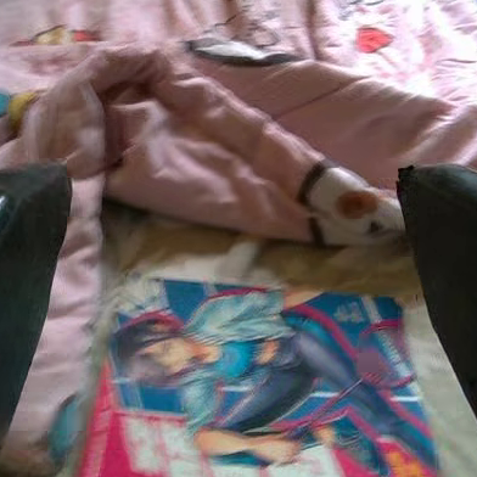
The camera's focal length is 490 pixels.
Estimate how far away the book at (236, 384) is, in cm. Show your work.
True span: about 20.2 cm
Edges: (97, 384), (416, 384)
Apparent span = 416 - 97 = 319 px
Distance = focal length * true span / apparent span = 490 * 20.2 / 319 = 31.0 cm
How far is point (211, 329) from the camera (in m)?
0.33
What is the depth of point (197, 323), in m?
0.33
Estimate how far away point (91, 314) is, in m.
0.33
